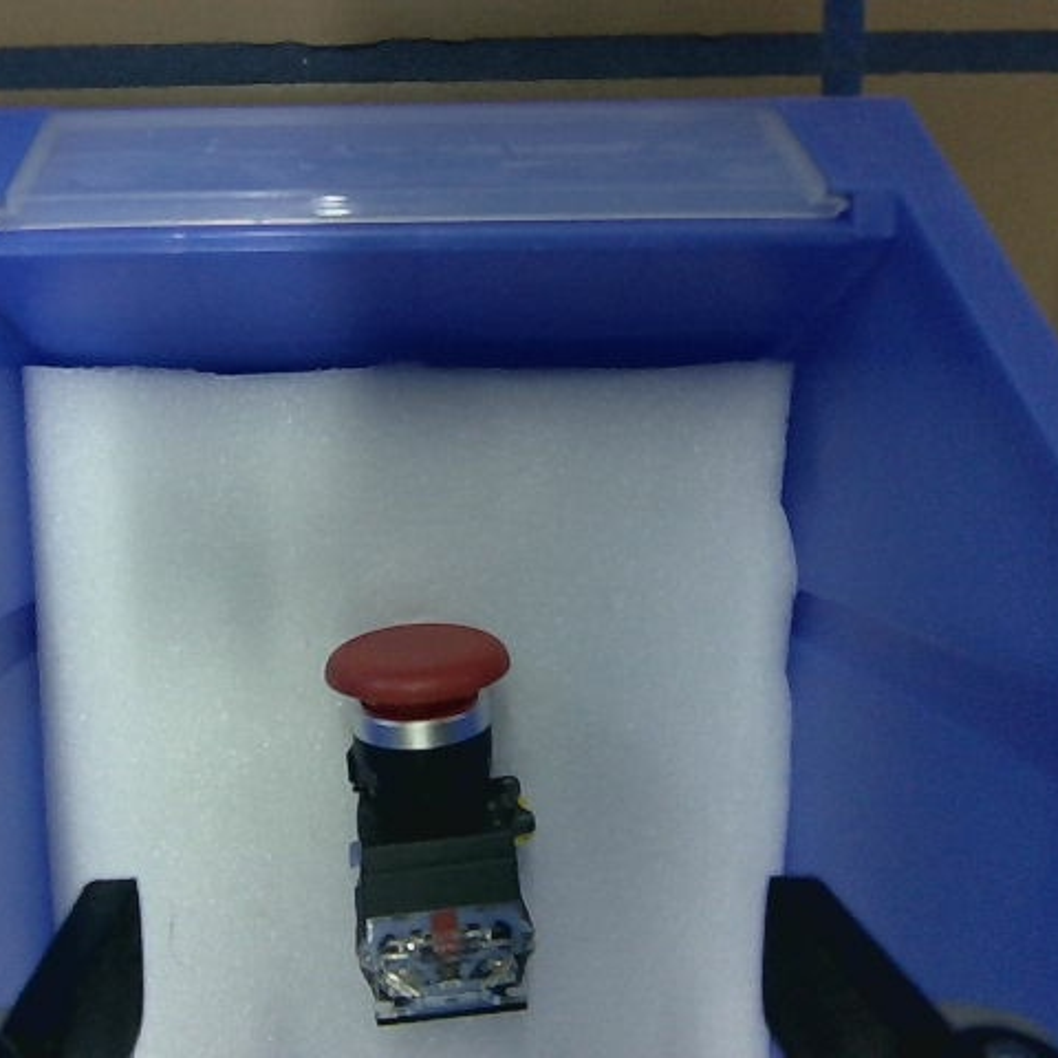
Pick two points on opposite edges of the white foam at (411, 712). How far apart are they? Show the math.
Real size ≈ 17.0 cm
Edge pixels: (44, 715), (787, 710)
Size in the image = sqrt((787 - 44)^2 + (715 - 710)^2) = 743 px
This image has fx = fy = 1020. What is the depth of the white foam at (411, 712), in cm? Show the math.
Distance from the camera = focal length * real size / size in the image = 1020 * 17.0 / 743 = 23.3 cm
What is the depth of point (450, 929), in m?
0.21
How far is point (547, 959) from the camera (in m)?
0.24
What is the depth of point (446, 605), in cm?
23.2
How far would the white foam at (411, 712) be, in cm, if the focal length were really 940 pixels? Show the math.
Distance from the camera = focal length * real size / size in the image = 940 * 17.0 / 743 = 21.5 cm
